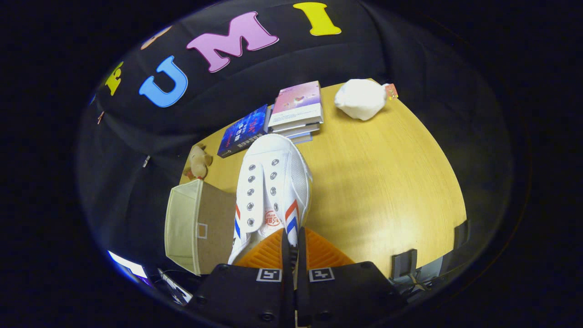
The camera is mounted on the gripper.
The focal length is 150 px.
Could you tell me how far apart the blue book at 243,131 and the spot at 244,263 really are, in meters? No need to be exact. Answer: 0.54
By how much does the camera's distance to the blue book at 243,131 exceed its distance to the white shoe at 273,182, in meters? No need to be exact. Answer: 0.38
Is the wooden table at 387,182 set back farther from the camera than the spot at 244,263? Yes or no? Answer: Yes
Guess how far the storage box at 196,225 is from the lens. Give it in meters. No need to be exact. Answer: 0.24
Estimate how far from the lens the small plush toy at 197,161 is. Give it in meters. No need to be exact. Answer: 0.59
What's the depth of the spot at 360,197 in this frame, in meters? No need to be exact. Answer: 0.31
